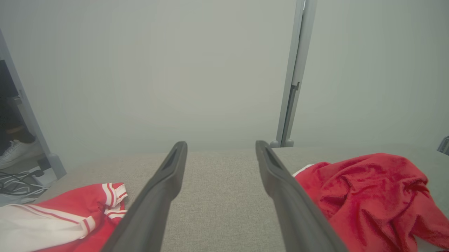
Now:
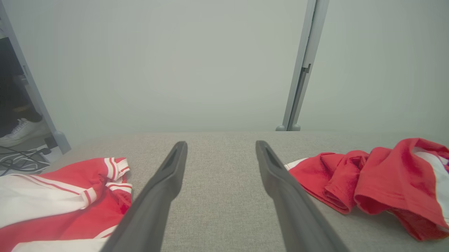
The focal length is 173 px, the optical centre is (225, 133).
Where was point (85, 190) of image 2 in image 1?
[84, 219]
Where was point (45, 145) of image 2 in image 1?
[38, 167]
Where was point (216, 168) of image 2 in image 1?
[213, 190]
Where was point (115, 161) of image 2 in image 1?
[113, 186]
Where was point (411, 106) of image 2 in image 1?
[397, 117]
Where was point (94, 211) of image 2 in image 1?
[93, 240]
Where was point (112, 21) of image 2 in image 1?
[109, 47]
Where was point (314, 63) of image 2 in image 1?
[303, 80]
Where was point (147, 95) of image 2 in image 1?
[143, 116]
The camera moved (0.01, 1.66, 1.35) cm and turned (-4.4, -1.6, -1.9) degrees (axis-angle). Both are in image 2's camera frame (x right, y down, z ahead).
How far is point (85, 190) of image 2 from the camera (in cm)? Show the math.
In image 1: (84, 219)
Lens distortion: too large to triangulate
Depth: about 23.0 cm
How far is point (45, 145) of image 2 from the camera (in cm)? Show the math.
In image 1: (38, 167)
Lens distortion: too large to triangulate
Depth: about 96.7 cm
